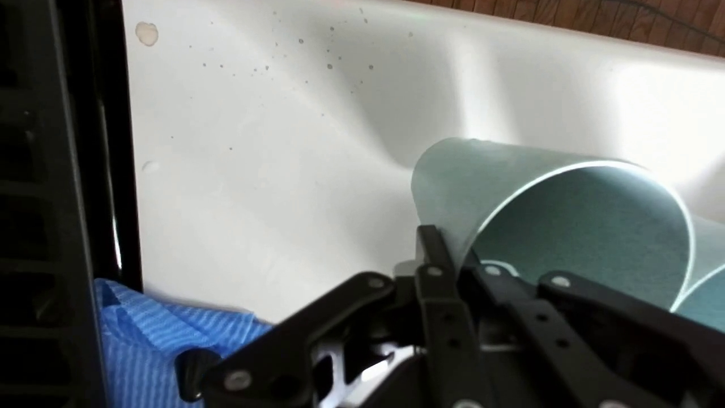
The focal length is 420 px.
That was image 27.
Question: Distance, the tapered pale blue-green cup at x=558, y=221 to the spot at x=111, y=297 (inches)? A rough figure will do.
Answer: 11 in

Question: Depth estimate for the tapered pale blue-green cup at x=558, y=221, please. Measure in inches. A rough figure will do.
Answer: 8 in

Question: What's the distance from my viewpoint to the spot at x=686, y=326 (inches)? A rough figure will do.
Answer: 4 in

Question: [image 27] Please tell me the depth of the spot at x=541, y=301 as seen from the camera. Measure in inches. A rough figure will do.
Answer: 4 in

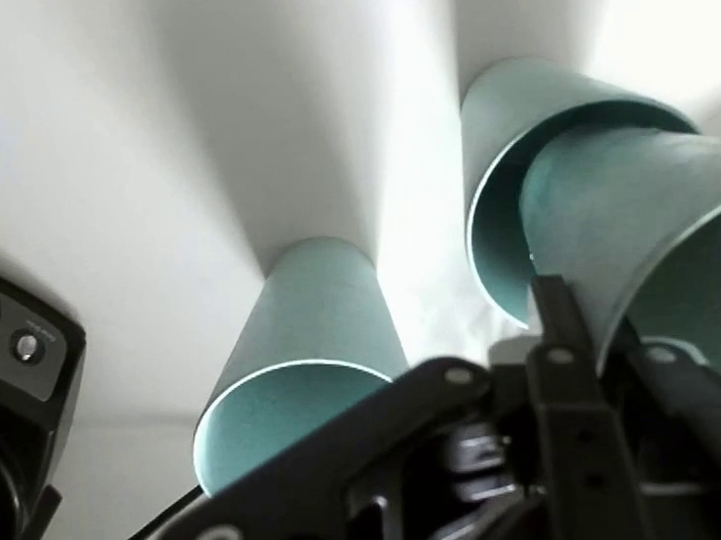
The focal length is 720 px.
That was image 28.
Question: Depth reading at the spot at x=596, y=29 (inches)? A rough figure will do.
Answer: 13 in

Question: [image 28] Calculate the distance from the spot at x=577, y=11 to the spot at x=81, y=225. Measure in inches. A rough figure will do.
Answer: 10 in

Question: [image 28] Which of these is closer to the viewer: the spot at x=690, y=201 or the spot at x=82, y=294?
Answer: the spot at x=690, y=201

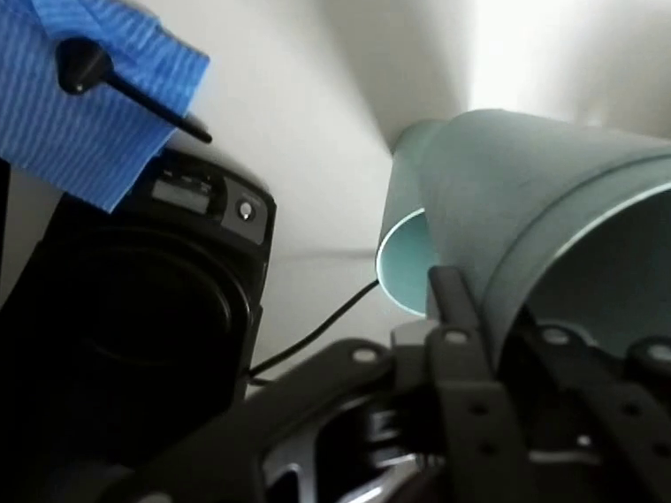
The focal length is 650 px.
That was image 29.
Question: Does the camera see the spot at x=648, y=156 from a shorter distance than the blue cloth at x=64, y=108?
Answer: yes

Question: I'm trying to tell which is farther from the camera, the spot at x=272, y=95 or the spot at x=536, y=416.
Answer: the spot at x=272, y=95

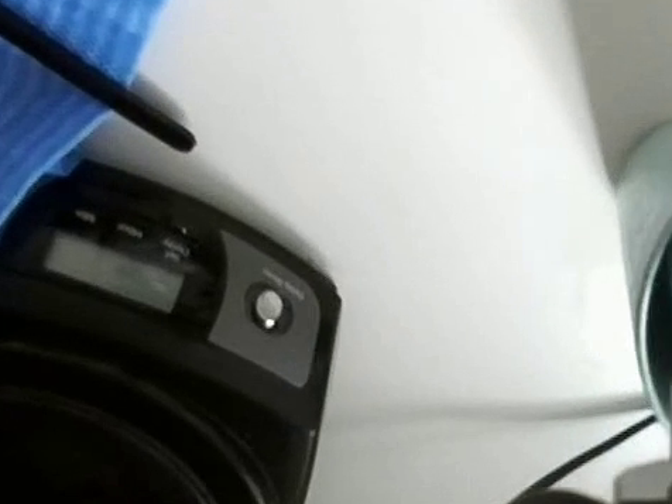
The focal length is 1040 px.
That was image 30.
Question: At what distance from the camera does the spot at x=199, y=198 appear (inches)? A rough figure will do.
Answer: 14 in

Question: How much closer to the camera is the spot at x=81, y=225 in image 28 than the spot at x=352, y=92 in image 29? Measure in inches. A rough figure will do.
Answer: 3 in

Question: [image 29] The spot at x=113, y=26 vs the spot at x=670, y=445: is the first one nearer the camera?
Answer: no

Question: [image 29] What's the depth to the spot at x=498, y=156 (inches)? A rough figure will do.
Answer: 8 in

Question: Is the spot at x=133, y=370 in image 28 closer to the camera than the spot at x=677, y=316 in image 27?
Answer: no

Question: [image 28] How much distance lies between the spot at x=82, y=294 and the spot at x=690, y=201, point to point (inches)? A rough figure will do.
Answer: 13 in

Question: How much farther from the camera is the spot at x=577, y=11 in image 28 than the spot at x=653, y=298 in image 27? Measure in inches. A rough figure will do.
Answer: 6 in

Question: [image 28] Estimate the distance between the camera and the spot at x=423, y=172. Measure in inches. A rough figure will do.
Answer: 14 in

